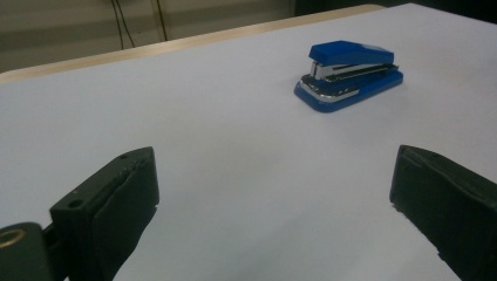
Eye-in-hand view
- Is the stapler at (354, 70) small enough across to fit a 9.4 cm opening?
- yes
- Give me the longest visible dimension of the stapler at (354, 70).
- around 11.7 cm
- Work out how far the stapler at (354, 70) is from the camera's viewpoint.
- around 27.8 cm
